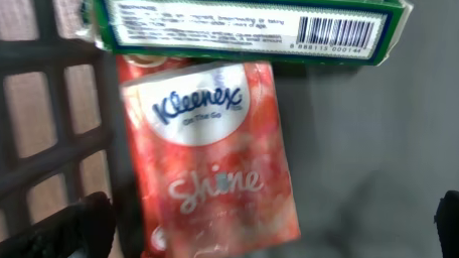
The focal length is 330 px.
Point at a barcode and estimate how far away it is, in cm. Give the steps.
Location: (322, 31)
Edge pixels: (299, 29), (370, 35)
Size in the image = √((370 − 299)² + (35 − 29)²) = 71 px
Real size ≈ 2.3 cm
Distance from the camera = focal length × real size / size in the image = 330 × 2.3 / 71 = 10.7 cm
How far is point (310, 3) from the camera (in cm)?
10.0
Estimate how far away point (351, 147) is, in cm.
14.9
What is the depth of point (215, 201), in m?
0.12
